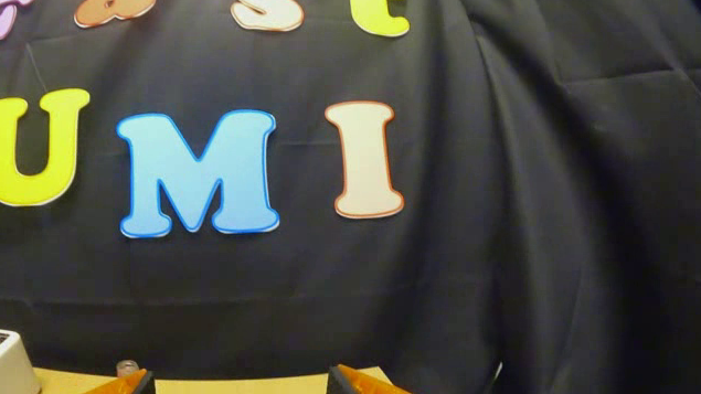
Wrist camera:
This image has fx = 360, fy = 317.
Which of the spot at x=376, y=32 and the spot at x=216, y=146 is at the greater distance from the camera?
spot at x=376, y=32
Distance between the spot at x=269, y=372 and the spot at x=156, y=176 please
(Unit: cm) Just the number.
57.2
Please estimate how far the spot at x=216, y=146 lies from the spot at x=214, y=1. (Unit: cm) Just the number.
46.5
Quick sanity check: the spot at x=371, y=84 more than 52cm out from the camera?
yes
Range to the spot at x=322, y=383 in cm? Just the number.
63.5
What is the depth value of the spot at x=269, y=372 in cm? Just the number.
72.2
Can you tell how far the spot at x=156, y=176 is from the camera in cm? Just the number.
66.7
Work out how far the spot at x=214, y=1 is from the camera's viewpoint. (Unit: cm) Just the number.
75.5
